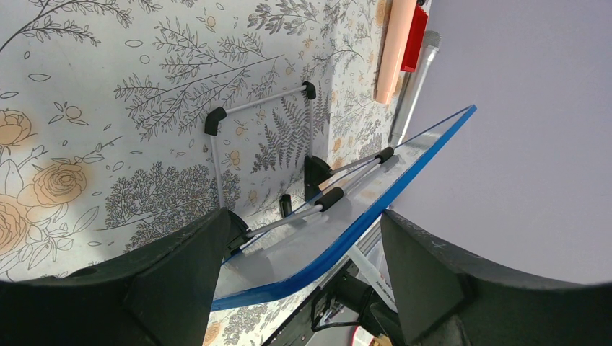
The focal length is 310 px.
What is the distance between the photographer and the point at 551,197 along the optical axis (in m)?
0.659

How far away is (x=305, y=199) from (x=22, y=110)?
325 millimetres

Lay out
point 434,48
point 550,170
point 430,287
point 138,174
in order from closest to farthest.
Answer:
point 430,287, point 138,174, point 434,48, point 550,170

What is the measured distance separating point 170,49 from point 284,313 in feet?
1.414

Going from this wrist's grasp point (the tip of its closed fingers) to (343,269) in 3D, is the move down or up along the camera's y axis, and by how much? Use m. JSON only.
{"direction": "down", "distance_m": 0.182}

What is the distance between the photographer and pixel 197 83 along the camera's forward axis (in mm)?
243

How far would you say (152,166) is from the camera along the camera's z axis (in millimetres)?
232

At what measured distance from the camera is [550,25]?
0.566 metres

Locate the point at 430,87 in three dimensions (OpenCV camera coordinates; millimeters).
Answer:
(287, -207, 721)

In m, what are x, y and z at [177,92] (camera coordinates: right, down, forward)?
(-0.097, -0.063, 0.231)

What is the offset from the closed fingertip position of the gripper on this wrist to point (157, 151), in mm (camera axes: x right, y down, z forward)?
(-111, -38, 83)

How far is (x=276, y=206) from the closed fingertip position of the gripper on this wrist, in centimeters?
24.3

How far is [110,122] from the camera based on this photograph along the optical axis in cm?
19.9

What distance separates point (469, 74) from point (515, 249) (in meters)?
0.429

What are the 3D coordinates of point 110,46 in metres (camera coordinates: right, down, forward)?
(-0.119, -0.078, 0.185)

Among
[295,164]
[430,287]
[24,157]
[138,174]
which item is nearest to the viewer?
[430,287]

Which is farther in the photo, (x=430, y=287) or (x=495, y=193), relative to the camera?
(x=495, y=193)

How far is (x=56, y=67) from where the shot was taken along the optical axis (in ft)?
0.550

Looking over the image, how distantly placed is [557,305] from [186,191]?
0.857 ft

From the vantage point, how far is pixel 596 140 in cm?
58.5

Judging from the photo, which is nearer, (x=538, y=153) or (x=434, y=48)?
(x=434, y=48)

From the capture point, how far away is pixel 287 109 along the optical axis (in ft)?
1.145

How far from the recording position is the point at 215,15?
0.779 feet

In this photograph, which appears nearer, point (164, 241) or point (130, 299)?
point (130, 299)

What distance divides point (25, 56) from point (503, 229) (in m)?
0.867

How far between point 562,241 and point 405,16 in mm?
601

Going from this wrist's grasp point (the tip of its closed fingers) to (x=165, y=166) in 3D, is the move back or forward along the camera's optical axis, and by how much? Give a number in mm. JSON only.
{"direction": "forward", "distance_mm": 93}
